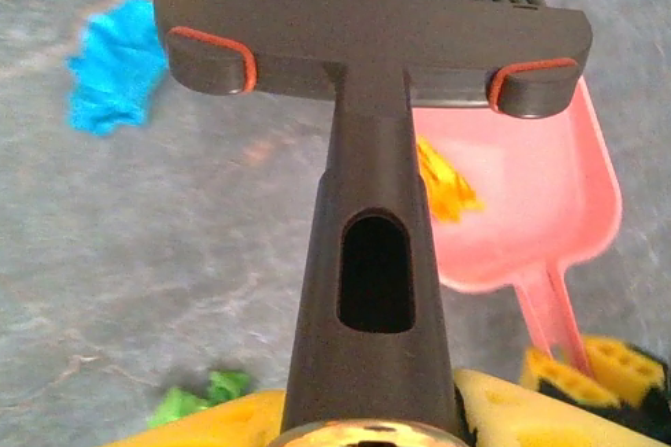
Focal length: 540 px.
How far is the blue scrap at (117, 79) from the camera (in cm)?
27.5
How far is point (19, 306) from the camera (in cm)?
28.8
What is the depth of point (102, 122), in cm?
28.4
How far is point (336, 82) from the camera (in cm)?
14.5
